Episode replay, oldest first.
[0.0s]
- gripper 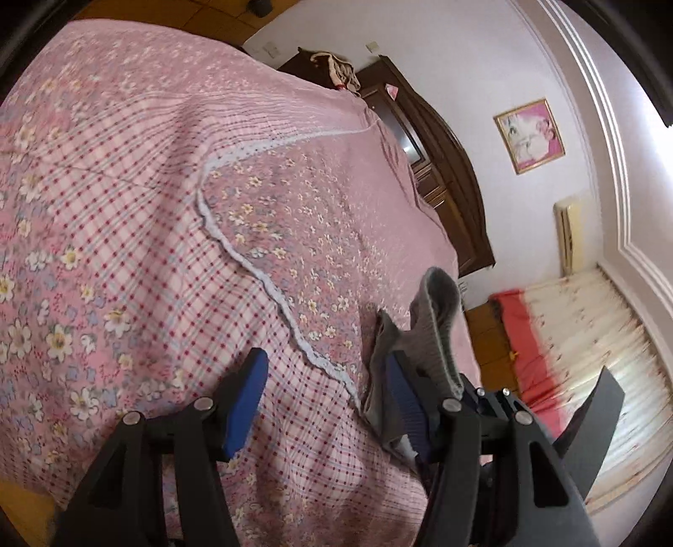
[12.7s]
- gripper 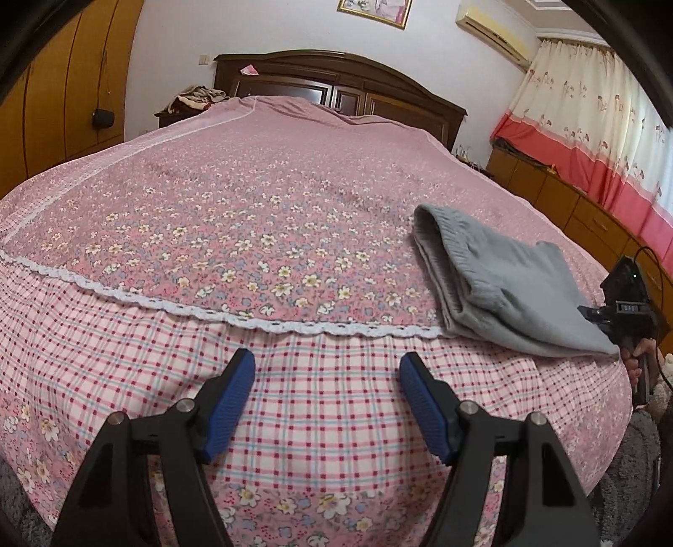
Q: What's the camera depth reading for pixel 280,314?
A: ~12.8 centimeters
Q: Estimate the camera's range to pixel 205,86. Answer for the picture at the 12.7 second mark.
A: ~140.8 centimeters
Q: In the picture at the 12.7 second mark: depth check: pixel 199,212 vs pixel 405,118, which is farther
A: pixel 405,118
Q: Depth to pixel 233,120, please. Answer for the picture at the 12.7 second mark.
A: ~85.2 centimeters
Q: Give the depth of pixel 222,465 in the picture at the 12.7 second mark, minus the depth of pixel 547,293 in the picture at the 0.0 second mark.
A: -208.5 centimeters
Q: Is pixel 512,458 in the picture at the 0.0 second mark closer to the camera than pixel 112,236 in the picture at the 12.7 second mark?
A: yes
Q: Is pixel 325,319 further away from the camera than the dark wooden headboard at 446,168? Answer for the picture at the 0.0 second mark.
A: no
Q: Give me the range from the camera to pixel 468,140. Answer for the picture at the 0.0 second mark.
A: ~169.5 centimeters
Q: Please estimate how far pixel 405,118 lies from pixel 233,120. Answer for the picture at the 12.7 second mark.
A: ~157.7 centimeters
